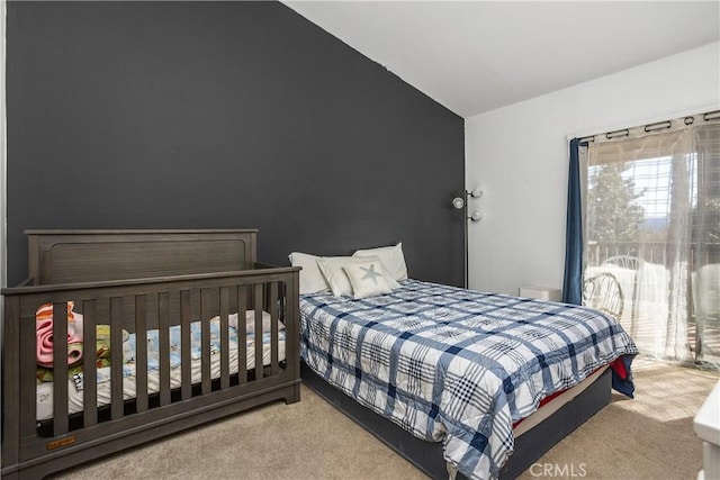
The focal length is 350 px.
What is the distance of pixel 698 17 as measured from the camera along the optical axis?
2.43m

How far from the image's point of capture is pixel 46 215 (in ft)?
6.91

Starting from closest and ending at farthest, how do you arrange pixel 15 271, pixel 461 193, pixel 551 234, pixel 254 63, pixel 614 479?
pixel 614 479
pixel 15 271
pixel 254 63
pixel 551 234
pixel 461 193

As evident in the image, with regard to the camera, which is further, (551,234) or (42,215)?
(551,234)

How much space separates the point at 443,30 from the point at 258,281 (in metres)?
2.62

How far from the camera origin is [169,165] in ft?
8.19

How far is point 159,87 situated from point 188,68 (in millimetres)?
271

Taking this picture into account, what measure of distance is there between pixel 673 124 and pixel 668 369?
196 cm

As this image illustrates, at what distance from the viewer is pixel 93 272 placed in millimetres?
2115

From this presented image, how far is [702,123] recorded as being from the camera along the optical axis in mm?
2672

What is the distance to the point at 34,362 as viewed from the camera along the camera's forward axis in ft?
4.75

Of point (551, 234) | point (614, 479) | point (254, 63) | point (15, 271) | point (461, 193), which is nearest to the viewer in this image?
point (614, 479)

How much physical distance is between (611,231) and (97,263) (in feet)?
13.4

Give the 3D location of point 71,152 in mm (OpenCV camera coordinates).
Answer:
(-1804, -549, 2170)

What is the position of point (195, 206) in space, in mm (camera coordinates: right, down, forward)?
(-1233, -252, 2596)

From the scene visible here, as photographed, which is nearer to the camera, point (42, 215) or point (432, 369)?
point (432, 369)

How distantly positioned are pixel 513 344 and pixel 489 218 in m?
2.89

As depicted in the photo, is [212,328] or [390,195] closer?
[212,328]

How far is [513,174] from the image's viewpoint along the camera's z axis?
3.95 metres

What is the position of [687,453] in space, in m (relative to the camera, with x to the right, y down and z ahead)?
(1.57, 1.02, 1.66)

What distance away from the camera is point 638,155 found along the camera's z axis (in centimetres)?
301

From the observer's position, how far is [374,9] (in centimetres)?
290

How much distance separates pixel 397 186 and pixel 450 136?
1118 mm
